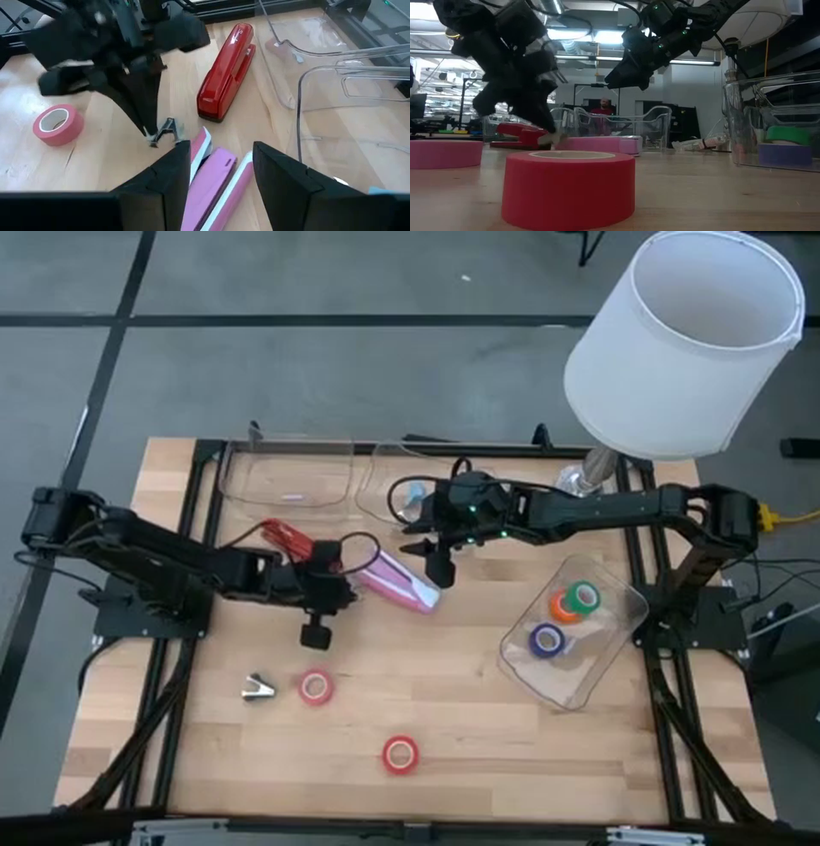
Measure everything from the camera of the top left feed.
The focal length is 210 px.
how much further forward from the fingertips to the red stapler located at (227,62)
20.6 cm
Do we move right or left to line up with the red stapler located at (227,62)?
right
